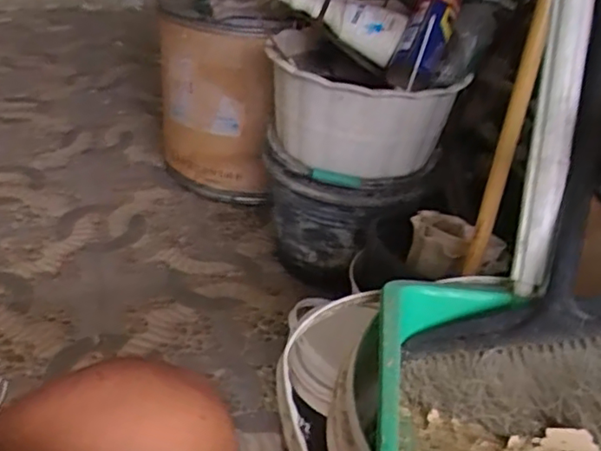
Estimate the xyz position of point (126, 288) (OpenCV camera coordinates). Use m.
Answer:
(-0.309, 0.111, 1.097)

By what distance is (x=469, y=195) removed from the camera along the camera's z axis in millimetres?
1064

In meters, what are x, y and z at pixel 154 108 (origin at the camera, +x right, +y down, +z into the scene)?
(-0.403, -0.322, 1.712)

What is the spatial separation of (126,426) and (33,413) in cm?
4.4

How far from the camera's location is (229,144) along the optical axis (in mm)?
1236

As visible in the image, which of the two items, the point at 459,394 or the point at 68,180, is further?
the point at 68,180

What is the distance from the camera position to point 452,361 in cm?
50.6

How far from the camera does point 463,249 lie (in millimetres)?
831

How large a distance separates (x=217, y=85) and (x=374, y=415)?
0.781 metres

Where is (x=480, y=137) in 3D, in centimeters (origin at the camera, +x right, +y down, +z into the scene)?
(27.6, -13.5, 95.2)

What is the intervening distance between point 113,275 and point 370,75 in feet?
1.864

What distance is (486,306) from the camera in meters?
0.543

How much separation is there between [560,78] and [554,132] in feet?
0.140

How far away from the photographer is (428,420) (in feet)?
1.586

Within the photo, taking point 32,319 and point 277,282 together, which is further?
point 277,282

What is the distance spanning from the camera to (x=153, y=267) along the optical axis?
3.736 ft

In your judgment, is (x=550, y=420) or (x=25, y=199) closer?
(x=550, y=420)

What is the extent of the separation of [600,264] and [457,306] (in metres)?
0.252

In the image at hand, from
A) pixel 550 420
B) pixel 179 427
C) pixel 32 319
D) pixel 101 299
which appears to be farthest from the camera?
pixel 101 299

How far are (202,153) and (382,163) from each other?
490 mm

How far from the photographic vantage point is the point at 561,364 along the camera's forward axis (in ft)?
1.545

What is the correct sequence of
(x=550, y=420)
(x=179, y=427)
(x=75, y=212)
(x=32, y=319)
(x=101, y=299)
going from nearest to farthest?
(x=179, y=427)
(x=550, y=420)
(x=32, y=319)
(x=101, y=299)
(x=75, y=212)

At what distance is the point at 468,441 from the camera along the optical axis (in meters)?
0.460
